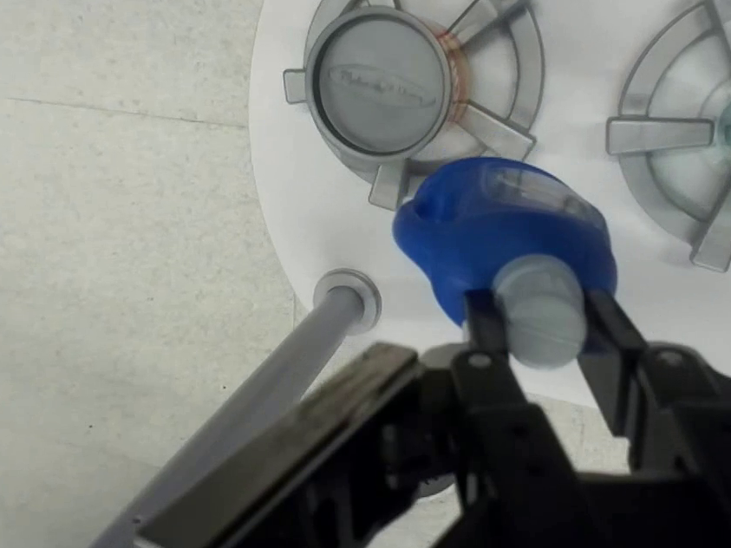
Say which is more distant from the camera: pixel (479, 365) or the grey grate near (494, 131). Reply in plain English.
the grey grate near (494, 131)
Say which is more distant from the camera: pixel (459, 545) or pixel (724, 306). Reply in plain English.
pixel (724, 306)
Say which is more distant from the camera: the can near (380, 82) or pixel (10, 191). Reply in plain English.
pixel (10, 191)
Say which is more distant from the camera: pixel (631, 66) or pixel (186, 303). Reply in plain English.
pixel (186, 303)
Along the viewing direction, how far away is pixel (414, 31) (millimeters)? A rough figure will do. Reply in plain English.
Roughly 286 millimeters from the viewpoint.
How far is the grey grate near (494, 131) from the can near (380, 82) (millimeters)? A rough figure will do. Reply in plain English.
Estimated: 77 millimeters.
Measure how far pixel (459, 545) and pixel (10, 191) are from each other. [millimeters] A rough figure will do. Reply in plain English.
Approximately 1179 millimeters.
